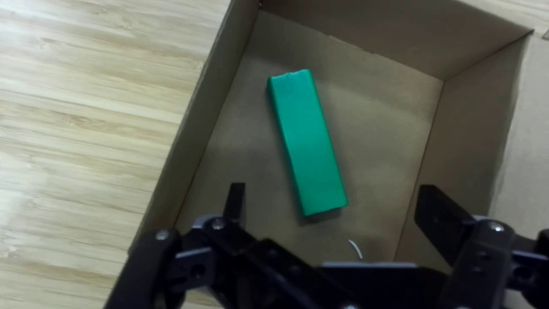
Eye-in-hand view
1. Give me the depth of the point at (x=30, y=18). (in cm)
20.3
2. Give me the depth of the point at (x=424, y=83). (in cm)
22.3
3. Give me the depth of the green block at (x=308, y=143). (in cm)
19.3
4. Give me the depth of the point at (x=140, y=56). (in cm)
20.6
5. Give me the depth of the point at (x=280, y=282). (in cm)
8.1
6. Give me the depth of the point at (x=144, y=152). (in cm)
20.0
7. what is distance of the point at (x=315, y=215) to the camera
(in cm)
20.4
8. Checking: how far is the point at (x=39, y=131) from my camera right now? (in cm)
19.6
